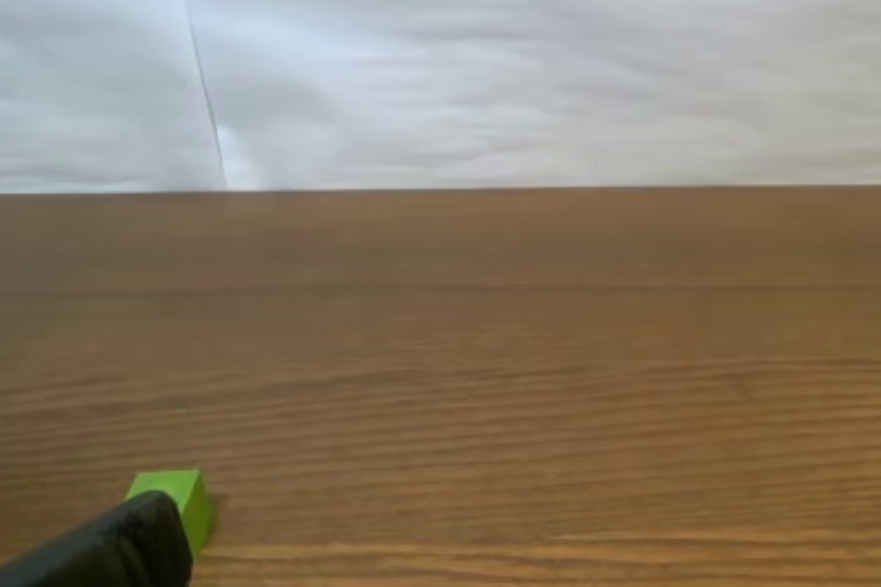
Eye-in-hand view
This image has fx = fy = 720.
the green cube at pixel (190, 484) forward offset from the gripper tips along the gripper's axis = 13.4 cm.
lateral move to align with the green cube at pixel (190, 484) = 15.7 cm to the left.
